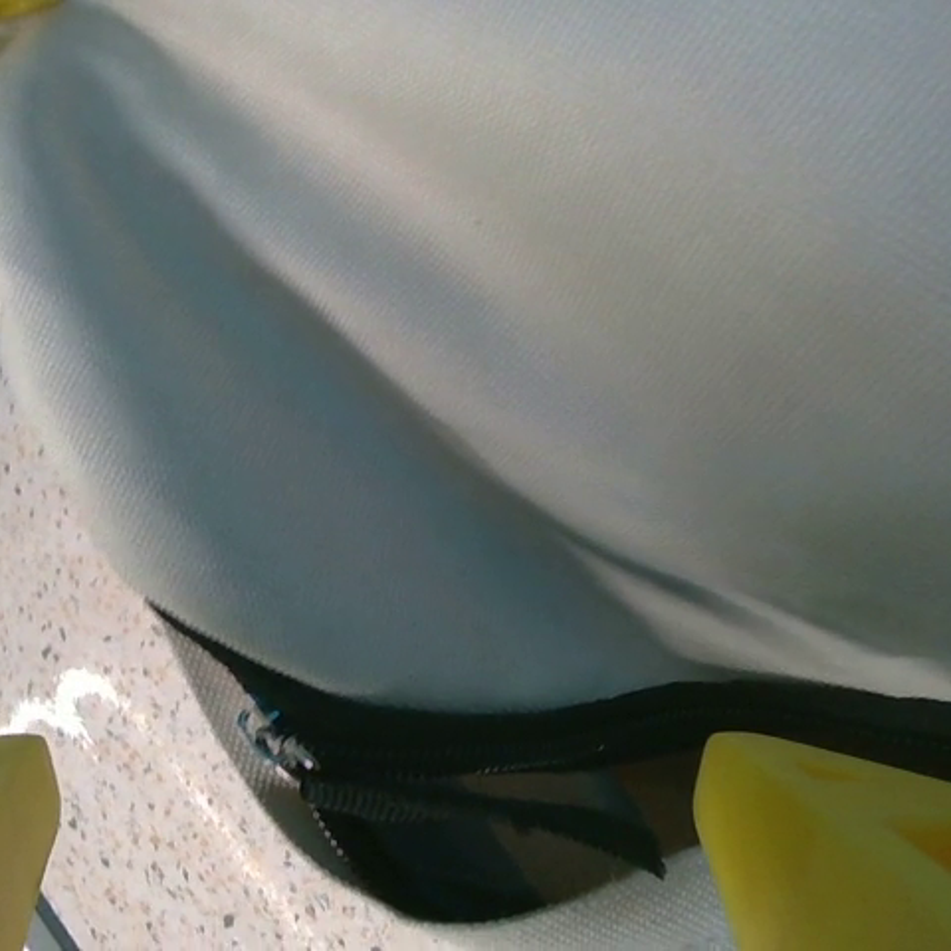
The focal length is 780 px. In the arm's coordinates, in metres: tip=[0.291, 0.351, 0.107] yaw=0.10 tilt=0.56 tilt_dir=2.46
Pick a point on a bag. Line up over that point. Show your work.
Bag: pixel (504, 365)
Where the gripper would land: (540, 601)
Offset right in the picture ~ 0.005 m (as if seen from straight overhead; perspective puts the point's pixel left of the landing spot)
Offset up in the picture ~ 0.051 m
Picture right, in the arm's axes = (cos(yaw), sin(yaw)) = (cos(0.10), sin(0.10)) = (0.995, 0.100)
Picture up, in the arm's axes = (-sin(yaw), cos(yaw)) = (-0.100, 0.995)
Move = offset right * picture right + offset up * picture up = 0.005 * (0.995, 0.100) + 0.051 * (-0.100, 0.995) = (0.000, 0.051) m
Target = tip + move = (0.291, 0.351) + (0.000, 0.051) = (0.291, 0.402) m
Length of the move = sqrt(0.000**2 + 0.051**2) = 0.051 m
Lined up before the move (within 0.02 m)? 0.051 >= 0.02, so no
